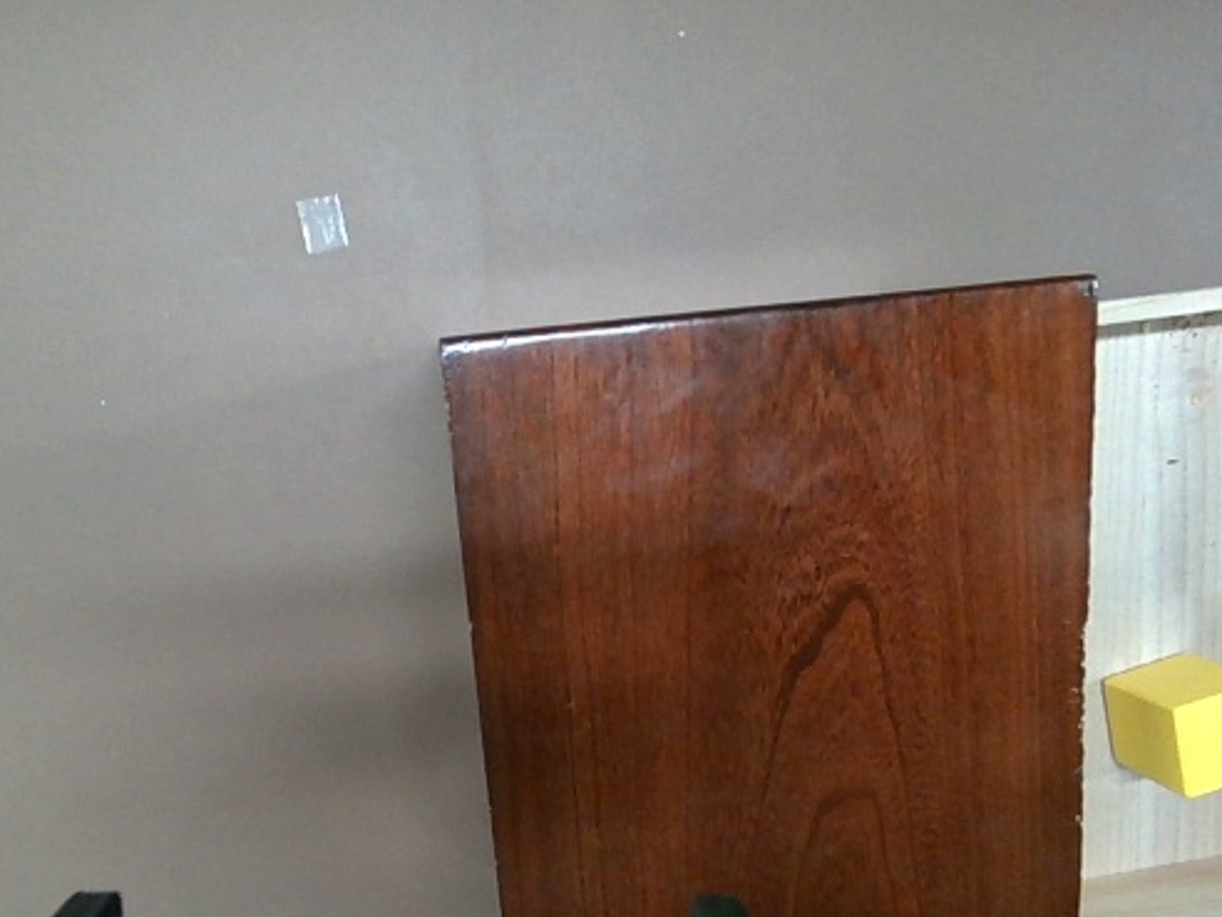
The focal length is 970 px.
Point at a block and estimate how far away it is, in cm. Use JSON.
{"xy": [1188, 726], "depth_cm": 46.2}
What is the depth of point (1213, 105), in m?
0.554
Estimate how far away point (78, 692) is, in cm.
59.9
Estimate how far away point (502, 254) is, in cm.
55.5
